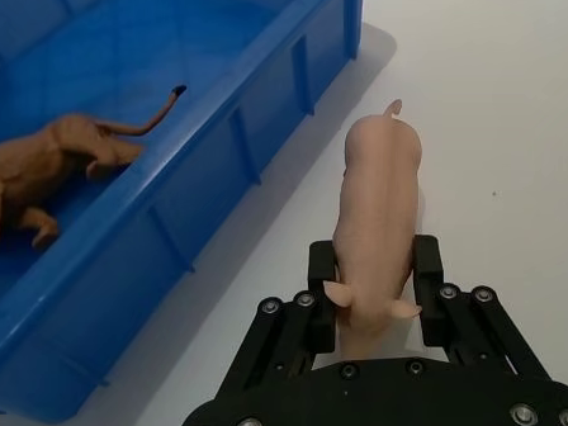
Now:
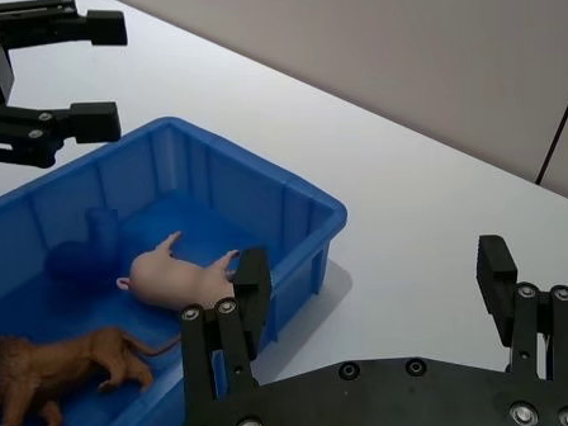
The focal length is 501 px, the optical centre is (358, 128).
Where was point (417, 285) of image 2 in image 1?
[479, 40]
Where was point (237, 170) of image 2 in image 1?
out of view
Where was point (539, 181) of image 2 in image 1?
out of view
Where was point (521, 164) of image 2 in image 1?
out of view
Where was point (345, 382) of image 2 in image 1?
on the gripper
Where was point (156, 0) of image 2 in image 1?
out of view
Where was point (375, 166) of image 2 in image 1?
out of view
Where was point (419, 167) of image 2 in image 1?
out of view
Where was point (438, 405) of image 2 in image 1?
on the gripper
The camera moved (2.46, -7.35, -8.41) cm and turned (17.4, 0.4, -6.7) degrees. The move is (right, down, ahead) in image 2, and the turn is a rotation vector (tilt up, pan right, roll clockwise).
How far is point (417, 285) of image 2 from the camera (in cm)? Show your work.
Match in image 1: (479, 40)
Lens distortion: small
With the camera's turn undone = (479, 40) rotated by (-17.4, -0.4, 6.7) degrees = (475, 208)
Disparity in y = 208 - 285 = -77 px
Pixels from centre = 208 - 128 = 80 px
Depth = (focal length * move down - pixels from centre * move ahead) / disparity = (501 * (-7.35) - 80 * (-8.41)) / (-77) = (-3682.35 - (-672.8)) / (-77) = -3009.55 / (-77) = 39.1 cm
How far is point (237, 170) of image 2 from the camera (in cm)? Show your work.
Match in image 1: out of view, so can't triangulate
Depth: about 37.4 cm
